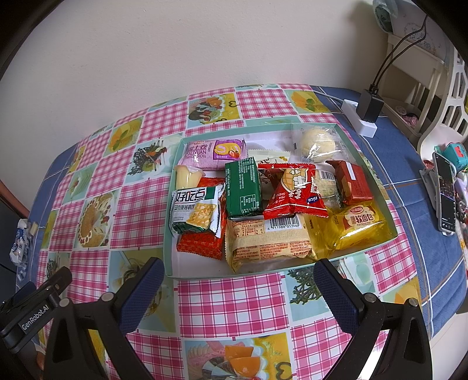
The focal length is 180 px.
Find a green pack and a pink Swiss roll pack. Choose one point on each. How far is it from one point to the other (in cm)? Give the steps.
Green pack: pixel (243, 191), depth ≈ 20.5 cm
Pink Swiss roll pack: pixel (210, 154), depth ≈ 24.9 cm
Gap in the image plane ≈ 7.3 cm
Depth gap = 24.9 - 20.5 = 4.4 cm
Distance = √(gap in the image plane² + depth gap²) = √(7.3² + 4.4²) = 8.5 cm
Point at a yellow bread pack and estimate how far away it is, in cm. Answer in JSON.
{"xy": [359, 224], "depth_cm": 16.0}
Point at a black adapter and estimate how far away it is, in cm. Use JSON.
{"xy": [366, 114], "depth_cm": 26.4}
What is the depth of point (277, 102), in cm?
37.0
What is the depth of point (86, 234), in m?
0.245
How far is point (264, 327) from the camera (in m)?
0.160
